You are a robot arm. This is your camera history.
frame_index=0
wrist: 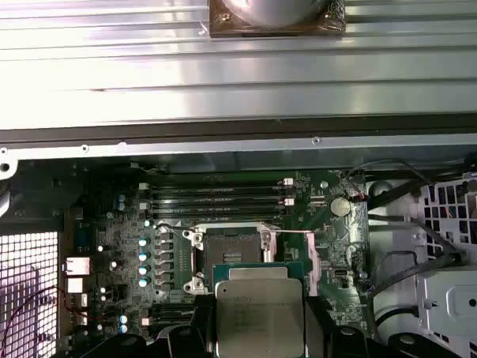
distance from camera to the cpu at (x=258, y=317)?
approximately 15.5 centimetres
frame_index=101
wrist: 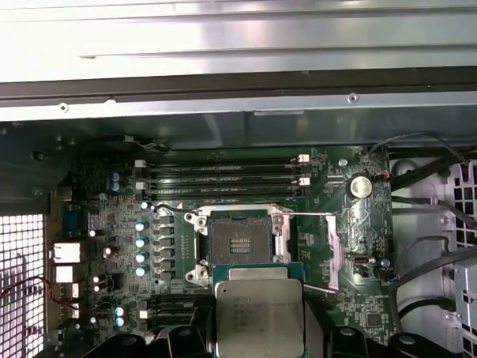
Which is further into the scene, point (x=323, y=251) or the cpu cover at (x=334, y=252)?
point (x=323, y=251)
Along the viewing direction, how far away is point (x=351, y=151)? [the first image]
approximately 23.7 centimetres
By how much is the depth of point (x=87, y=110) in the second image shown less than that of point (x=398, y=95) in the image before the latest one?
20.3 centimetres
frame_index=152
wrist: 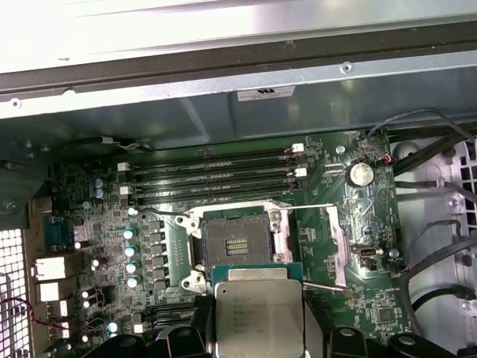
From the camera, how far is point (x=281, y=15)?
approximately 30.4 centimetres
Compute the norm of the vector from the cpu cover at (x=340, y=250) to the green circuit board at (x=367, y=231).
approximately 3.0 centimetres
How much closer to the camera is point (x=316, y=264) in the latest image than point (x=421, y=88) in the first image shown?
8.5 centimetres
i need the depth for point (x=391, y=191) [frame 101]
approximately 30.3 centimetres
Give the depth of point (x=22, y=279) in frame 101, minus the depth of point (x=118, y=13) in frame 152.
-7.5 centimetres
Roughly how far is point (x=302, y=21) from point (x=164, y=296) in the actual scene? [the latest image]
approximately 28.5 centimetres
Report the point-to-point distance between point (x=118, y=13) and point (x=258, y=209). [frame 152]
approximately 23.6 centimetres
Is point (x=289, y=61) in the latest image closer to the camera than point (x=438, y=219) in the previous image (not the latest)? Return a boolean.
true
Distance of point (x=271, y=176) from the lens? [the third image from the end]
approximately 33.0 centimetres
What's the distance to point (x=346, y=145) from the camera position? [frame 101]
approximately 29.5 centimetres
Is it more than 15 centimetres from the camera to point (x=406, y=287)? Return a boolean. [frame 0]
true
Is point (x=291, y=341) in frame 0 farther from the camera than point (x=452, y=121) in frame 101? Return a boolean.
false
